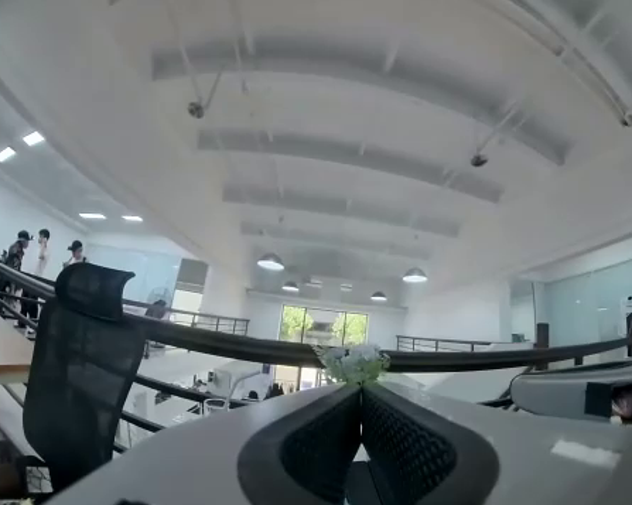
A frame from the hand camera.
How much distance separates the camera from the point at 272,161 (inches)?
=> 151.6 in.
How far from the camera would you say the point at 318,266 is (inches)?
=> 262.5 in.
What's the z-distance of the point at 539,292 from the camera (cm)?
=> 295.1 cm.
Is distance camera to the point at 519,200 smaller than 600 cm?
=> Yep.
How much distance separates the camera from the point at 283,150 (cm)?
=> 343.5 cm.
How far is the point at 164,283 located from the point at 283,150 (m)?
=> 4.396 m.
